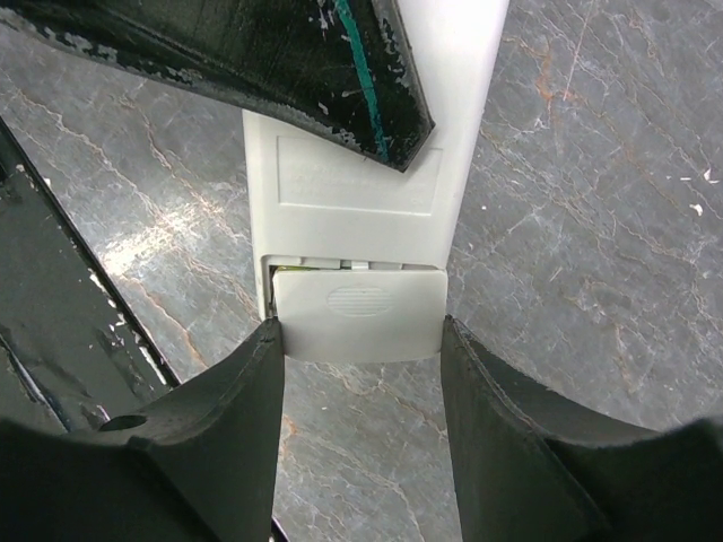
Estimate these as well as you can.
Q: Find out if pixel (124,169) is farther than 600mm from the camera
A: No
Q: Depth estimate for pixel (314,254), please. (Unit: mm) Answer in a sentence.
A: It's roughly 127mm from the lens.
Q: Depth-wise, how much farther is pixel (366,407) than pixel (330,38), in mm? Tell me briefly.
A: Around 217mm, I think.
